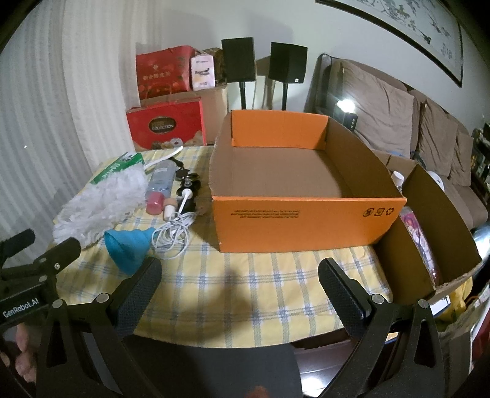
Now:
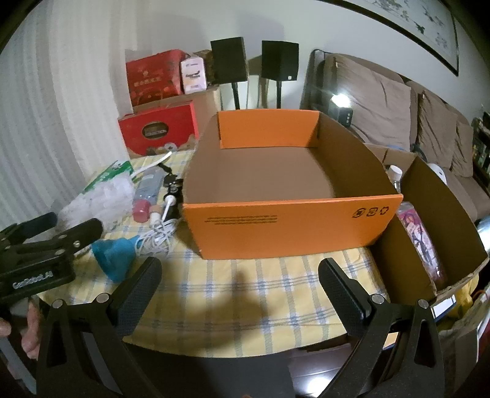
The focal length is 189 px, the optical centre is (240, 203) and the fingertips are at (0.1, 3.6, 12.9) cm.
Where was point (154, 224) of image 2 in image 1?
[170, 216]
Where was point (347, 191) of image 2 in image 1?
[353, 193]
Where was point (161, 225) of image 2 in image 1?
[178, 217]
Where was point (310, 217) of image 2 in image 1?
[327, 214]
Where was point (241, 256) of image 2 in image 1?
[257, 249]
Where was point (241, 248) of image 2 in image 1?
[258, 242]
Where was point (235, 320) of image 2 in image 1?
[254, 311]
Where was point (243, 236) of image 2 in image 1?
[264, 230]
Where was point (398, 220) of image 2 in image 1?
[401, 221]
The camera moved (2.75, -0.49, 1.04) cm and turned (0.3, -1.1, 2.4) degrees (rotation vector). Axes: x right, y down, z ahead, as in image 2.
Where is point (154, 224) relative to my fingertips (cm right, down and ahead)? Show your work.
Match in image 1: (170, 216)
Lens distortion: too large to triangulate
Depth by eye: about 25.6 cm
Right of the camera: about -12.6 cm
Down from the camera: about 3.0 cm
From the fingertips = (right, down, depth) - fingertips = (-12.6, 3.0, 25.6) - (0.1, 3.6, 12.9) = (-12.7, -0.6, 12.7) cm
Between the fingers? no
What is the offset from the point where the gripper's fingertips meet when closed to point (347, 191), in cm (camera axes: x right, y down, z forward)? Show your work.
Match in image 1: (353, 193)
Lens distortion: too large to triangulate
Depth by eye: about 29.2 cm
Right of the camera: about 18.7 cm
Down from the camera: about -2.0 cm
From the fingertips = (right, down, depth) - fingertips = (18.7, -2.0, 29.2) - (0.1, 3.6, 12.9) = (18.6, -5.6, 16.3) cm
Between the fingers? no
